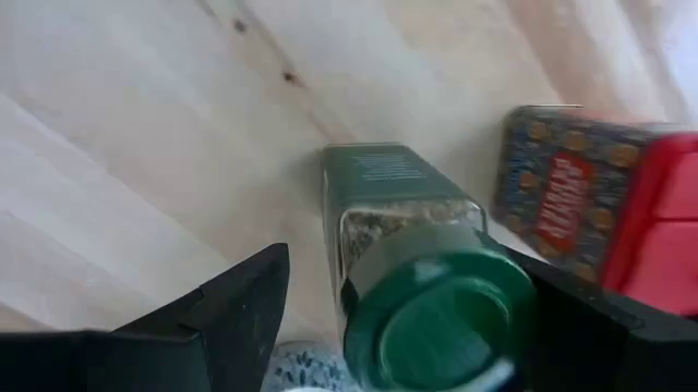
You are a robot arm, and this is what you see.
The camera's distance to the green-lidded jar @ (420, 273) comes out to 0.066 m.
